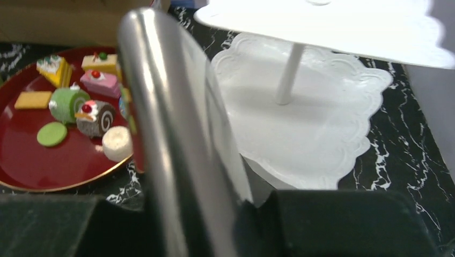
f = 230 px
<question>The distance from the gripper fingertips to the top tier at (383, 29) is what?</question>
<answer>134 mm</answer>
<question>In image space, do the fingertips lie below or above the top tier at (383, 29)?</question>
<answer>below</answer>
